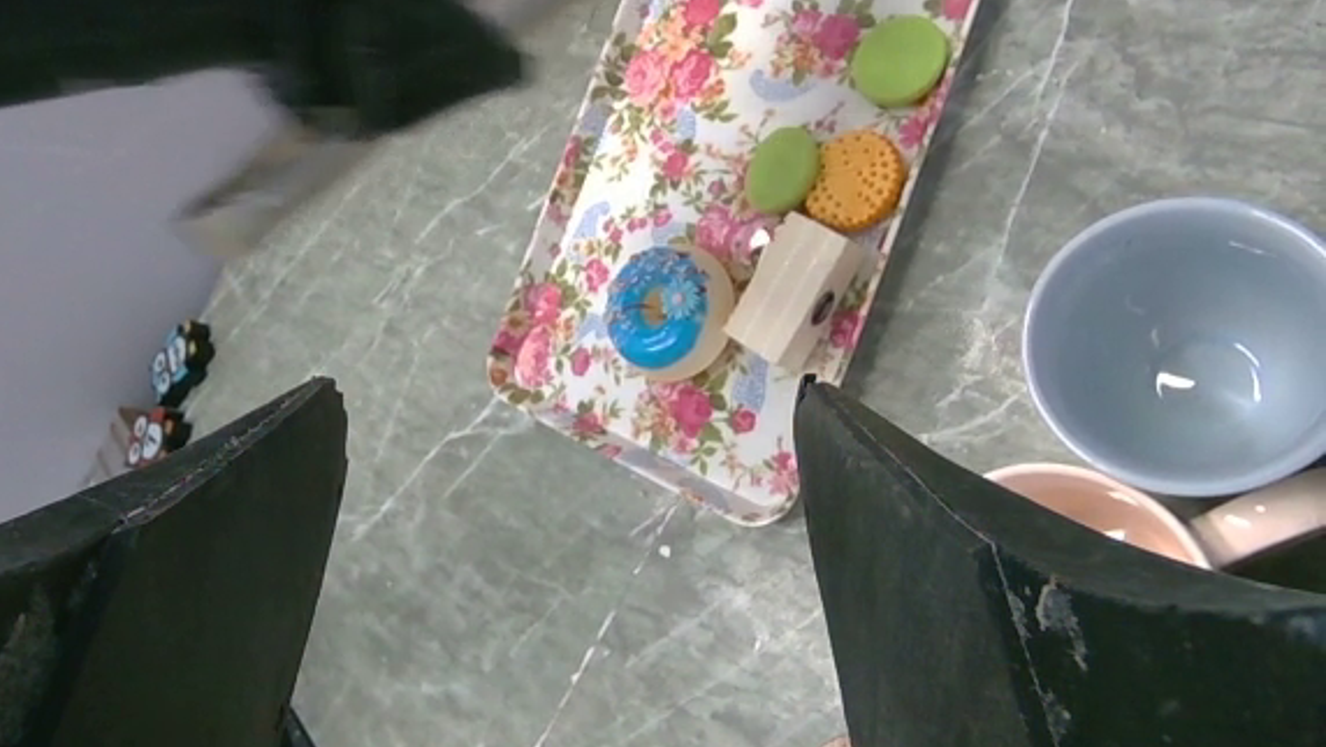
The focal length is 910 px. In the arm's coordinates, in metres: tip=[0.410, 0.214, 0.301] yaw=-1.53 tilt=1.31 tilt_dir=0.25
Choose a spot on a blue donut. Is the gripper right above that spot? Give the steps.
Blue donut: pixel (659, 291)
Spot straight below the gripper: (1028, 535)
Offset right in the image ≈ -0.146 m
Offset up in the image ≈ 0.123 m
Image right, in the arm's axes = (cos(yaw), sin(yaw)) = (cos(-1.53), sin(-1.53)) = (0.041, -0.999)
Image up, in the arm's axes = (-sin(yaw), cos(yaw)) = (0.999, 0.041)
Move = offset right * image right + offset up * image up = -0.146 * (0.041, -0.999) + 0.123 * (0.999, 0.041) = (0.117, 0.151) m
New position = tip + move = (0.410, 0.214) + (0.117, 0.151) = (0.527, 0.365) m
Distance to move = sqrt(0.117^2 + 0.151^2) = 0.191 m
Lined up (within 0.02 m)? 0.191 >= 0.02, so no
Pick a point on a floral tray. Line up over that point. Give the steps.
Floral tray: pixel (736, 35)
Spot straight below the gripper: (1028, 535)
Offset right in the image ≈ -0.107 m
Offset up in the image ≈ 0.272 m
Image right, in the arm's axes = (cos(yaw), sin(yaw)) = (cos(-1.53), sin(-1.53)) = (0.041, -0.999)
Image up, in the arm's axes = (-sin(yaw), cos(yaw)) = (0.999, 0.041)
Move = offset right * image right + offset up * image up = -0.107 * (0.041, -0.999) + 0.272 * (0.999, 0.041) = (0.267, 0.118) m
New position = tip + move = (0.410, 0.214) + (0.267, 0.118) = (0.677, 0.332) m
Distance to move = sqrt(0.267^2 + 0.118^2) = 0.292 m
Lined up to begin with (within 0.02 m)? 0.292 >= 0.02, so no
